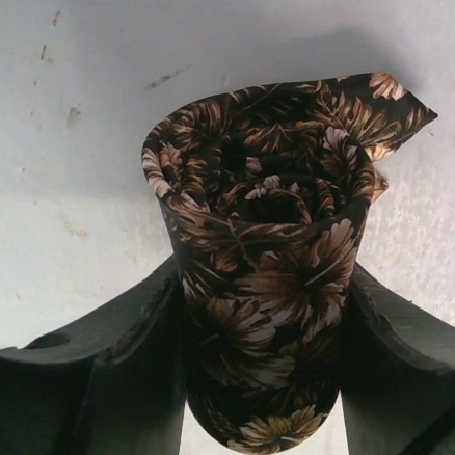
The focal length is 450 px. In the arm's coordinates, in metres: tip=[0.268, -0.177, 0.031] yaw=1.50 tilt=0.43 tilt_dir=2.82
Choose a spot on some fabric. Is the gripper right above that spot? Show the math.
Fabric: at (259, 156)
Spot straight below the gripper: (265, 259)
Gap right in the picture ≈ -0.002 m
Gap up in the picture ≈ 0.038 m
Picture right, in the arm's axes = (cos(yaw), sin(yaw)) = (cos(1.50), sin(1.50)) = (0.071, 0.997)
Picture up, in the arm's axes = (-sin(yaw), cos(yaw)) = (-0.997, 0.071)
Move = gap right · picture right + gap up · picture up = -0.002 · (0.071, 0.997) + 0.038 · (-0.997, 0.071) = (-0.038, 0.001) m
Goal = tip + move = (0.268, -0.177) + (-0.038, 0.001) = (0.230, -0.176) m
Distance to move = √((-0.038)² + 0.001²) = 0.038 m
Lined up (within 0.02 m)? 0.038 ≥ 0.02, so no
